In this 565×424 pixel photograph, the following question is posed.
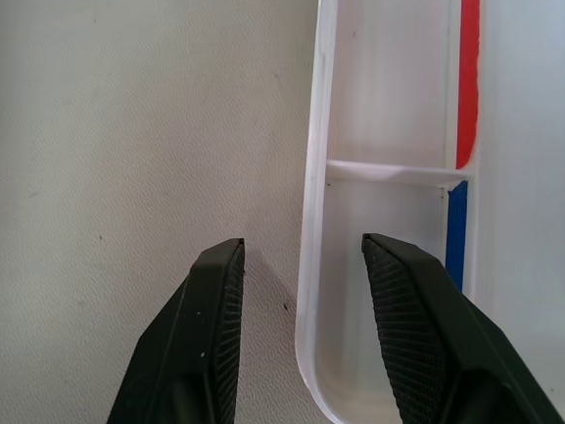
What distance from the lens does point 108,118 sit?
118 mm

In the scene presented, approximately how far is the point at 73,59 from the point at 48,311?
0.259ft

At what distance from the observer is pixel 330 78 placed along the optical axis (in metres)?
0.103

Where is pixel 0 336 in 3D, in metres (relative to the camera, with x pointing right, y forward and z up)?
(-0.082, 0.108, -0.036)

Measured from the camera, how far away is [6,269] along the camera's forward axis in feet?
0.365

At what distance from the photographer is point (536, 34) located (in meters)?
0.117

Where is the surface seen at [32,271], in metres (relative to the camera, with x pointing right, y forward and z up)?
(-0.074, 0.111, -0.018)

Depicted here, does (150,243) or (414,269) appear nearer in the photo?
(414,269)

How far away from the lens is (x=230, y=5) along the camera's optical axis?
122mm

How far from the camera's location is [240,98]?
118mm

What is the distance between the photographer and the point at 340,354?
10.1 cm

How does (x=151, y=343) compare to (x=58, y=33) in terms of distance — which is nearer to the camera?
(x=151, y=343)

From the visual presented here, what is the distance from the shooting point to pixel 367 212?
110 millimetres

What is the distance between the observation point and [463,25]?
0.118m

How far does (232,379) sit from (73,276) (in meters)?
0.064

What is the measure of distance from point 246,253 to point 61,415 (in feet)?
0.224

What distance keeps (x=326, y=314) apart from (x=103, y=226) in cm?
7.0

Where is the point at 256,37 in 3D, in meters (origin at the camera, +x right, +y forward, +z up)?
(-0.008, 0.120, 0.054)

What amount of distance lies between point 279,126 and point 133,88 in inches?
1.86

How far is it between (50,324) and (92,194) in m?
0.039
